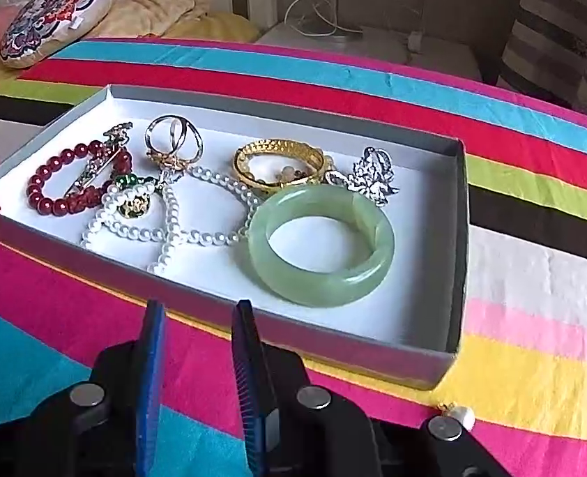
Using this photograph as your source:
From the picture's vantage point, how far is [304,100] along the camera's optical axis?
37.7cm

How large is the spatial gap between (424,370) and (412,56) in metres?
0.857

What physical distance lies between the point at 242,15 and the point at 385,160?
988 millimetres

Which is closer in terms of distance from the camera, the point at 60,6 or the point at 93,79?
the point at 93,79

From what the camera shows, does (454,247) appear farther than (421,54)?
No

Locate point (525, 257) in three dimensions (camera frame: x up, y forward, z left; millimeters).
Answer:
(-14, 247, -151)

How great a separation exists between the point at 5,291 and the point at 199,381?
129mm

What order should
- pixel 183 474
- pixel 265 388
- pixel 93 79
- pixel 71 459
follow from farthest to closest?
pixel 93 79
pixel 183 474
pixel 265 388
pixel 71 459

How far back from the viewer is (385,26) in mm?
1016

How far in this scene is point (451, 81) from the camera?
1.408ft

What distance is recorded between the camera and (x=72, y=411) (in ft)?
0.223

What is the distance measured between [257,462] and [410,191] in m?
0.235

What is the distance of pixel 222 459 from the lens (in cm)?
15.7

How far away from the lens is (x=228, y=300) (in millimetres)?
178

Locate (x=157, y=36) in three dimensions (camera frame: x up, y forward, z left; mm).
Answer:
(490, 918, 313)

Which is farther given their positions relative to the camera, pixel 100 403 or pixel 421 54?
pixel 421 54

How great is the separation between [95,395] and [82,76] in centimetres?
45.8

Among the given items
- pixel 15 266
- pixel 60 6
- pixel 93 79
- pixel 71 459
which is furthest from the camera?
pixel 60 6

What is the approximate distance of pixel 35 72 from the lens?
1.460 feet

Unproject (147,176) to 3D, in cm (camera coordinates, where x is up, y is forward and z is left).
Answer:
(4.3, 28.0, 9.9)

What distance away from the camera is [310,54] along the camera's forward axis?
465mm

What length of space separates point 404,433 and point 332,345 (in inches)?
3.74

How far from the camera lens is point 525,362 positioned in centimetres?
19.4
